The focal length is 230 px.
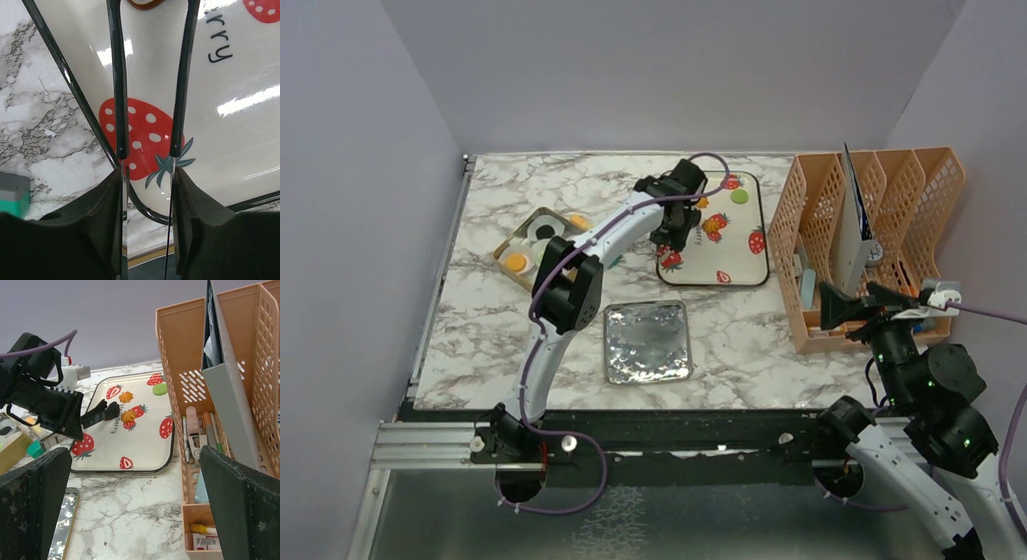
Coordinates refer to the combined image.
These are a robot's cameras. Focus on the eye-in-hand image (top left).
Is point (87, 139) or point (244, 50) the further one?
point (87, 139)

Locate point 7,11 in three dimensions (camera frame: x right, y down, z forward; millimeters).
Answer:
(-85, -84, 156)

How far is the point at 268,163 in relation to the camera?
0.606 ft

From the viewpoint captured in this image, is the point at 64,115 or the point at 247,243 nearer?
the point at 247,243

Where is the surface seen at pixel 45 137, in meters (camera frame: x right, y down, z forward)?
(-0.077, -0.002, 0.194)

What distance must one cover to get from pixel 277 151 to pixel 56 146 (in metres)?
0.18

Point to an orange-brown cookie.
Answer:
(144, 3)

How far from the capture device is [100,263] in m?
0.07

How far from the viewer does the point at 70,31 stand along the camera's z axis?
0.15m

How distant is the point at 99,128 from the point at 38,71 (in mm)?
60

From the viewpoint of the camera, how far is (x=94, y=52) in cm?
15.7

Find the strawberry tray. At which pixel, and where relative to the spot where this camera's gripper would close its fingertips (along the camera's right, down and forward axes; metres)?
(251, 134), offset (0.083, -0.025, 0.026)

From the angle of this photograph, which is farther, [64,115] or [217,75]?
[64,115]

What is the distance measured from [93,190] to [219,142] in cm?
11.7

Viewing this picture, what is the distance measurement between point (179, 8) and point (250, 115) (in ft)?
0.30

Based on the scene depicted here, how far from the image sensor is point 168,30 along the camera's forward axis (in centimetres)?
14.8

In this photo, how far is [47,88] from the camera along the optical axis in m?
0.18

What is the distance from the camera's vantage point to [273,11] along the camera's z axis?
0.454ft

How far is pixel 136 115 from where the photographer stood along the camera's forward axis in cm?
17.6
